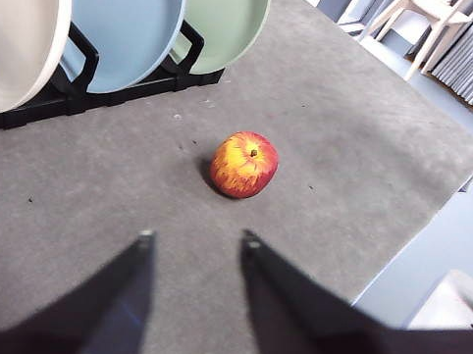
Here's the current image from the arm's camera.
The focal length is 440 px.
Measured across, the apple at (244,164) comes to 7.6 cm.
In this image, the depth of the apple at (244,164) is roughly 47.1 cm.
